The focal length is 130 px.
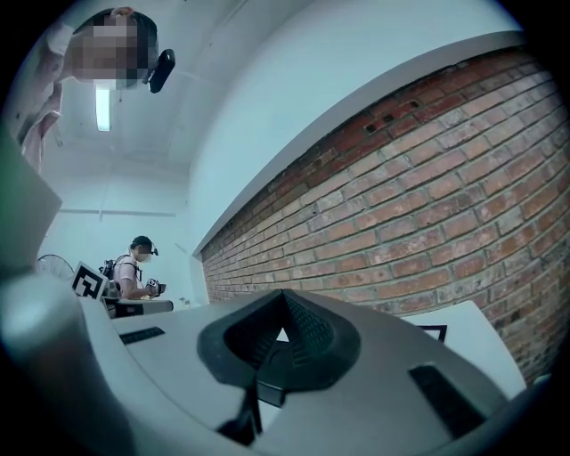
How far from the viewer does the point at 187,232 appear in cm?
186.8

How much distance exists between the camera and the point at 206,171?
3.947 feet

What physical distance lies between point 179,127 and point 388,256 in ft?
8.73

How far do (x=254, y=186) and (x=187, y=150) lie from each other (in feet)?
7.33

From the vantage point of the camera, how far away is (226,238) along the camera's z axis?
3.655 feet

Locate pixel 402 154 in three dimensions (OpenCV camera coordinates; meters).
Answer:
(0.356, -0.219, 0.307)

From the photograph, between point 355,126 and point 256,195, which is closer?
point 355,126

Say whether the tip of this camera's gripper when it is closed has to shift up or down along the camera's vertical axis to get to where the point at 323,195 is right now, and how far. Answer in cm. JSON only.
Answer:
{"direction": "up", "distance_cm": 17.0}

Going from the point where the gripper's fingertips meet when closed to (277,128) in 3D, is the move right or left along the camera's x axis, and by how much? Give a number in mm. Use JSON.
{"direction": "left", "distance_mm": 28}

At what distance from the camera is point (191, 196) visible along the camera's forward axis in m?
1.73

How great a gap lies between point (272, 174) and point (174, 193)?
91.46 inches

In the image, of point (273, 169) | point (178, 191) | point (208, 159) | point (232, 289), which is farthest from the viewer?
point (178, 191)

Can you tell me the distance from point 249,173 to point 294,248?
16.18 inches

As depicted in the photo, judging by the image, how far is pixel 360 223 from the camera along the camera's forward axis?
0.41m

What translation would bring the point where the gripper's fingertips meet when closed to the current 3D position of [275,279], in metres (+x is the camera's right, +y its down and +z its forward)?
(-0.047, 0.228, 0.571)

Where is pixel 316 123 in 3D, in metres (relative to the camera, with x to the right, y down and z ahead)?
(0.102, -0.342, 0.379)

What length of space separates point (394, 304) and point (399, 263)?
0.13 m

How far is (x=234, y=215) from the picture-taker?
3.056 feet

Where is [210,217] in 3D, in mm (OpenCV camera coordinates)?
(-614, -66, 1014)

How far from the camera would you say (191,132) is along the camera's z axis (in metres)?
1.56

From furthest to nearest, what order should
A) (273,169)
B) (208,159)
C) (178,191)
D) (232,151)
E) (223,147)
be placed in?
(178,191) → (208,159) → (223,147) → (232,151) → (273,169)

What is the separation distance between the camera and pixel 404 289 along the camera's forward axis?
29.8 centimetres

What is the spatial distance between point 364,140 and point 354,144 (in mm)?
38

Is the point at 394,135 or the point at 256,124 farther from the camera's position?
the point at 256,124

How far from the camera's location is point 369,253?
0.38 meters

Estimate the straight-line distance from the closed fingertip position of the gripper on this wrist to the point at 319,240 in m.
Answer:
0.43

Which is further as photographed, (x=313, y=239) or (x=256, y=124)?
(x=256, y=124)
